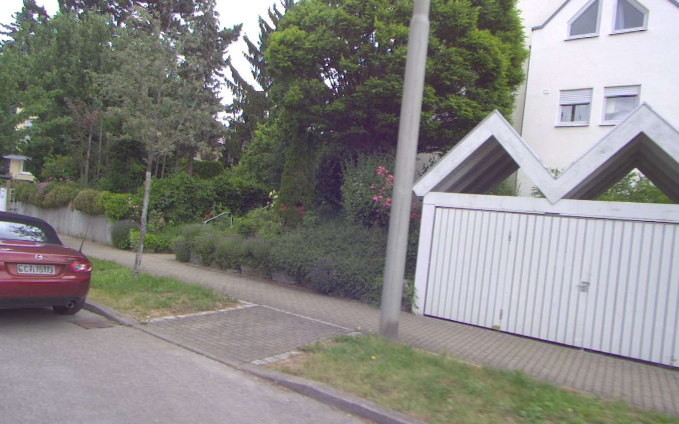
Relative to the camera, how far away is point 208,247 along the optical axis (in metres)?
11.5

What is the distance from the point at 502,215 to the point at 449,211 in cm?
98

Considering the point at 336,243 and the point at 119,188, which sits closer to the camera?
the point at 336,243

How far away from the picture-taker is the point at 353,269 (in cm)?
904

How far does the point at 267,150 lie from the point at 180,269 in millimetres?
7615

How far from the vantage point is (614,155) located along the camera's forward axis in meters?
6.65

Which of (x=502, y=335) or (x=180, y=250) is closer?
(x=502, y=335)

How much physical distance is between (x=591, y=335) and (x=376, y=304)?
380 cm

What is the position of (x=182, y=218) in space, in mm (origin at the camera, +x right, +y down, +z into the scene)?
(-5654, 223, 15760)

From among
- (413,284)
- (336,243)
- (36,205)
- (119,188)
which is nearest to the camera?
(413,284)

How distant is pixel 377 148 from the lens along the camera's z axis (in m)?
12.3

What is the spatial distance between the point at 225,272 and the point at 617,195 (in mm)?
9499

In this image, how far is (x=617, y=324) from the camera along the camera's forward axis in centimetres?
636

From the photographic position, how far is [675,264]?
19.8ft

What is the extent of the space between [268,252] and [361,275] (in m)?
2.66

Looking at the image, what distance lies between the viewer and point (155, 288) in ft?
25.5

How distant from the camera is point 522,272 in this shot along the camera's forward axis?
7.24m

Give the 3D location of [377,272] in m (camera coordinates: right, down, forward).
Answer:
(0.83, 1.25, 9.09)

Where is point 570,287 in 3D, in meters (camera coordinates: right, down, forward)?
(3.81, 1.19, 6.78)

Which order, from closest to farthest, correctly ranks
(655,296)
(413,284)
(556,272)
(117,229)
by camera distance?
1. (655,296)
2. (556,272)
3. (413,284)
4. (117,229)

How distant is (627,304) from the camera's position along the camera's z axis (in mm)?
6286

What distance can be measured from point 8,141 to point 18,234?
28.0ft

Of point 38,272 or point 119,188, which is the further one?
point 119,188
